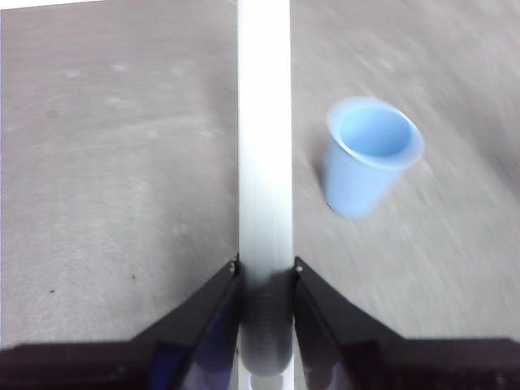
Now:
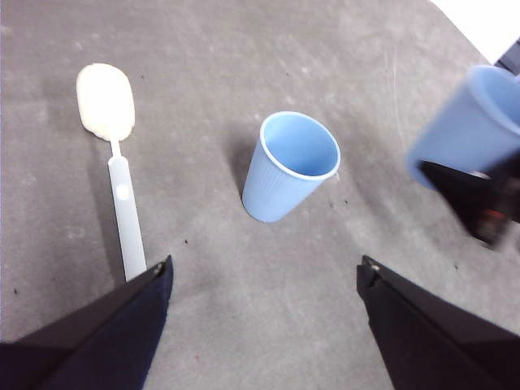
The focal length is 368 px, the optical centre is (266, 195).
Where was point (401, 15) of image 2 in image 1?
out of view
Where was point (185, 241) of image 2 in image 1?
hidden
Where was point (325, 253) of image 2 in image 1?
[415, 246]
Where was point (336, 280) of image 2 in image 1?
[429, 275]
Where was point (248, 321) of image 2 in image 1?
hidden
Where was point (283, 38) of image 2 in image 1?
[364, 37]
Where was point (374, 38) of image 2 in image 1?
[465, 22]
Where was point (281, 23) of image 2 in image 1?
[361, 23]
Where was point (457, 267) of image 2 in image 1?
out of view
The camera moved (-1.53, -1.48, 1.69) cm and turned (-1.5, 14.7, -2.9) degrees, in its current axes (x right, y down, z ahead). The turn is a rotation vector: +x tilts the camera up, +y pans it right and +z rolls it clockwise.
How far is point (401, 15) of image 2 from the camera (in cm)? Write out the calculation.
Match in image 1: out of view, so can't triangulate
Depth: about 88.6 cm
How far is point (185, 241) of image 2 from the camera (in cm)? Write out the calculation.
Match in image 1: hidden, so can't triangulate
Depth: about 37.6 cm
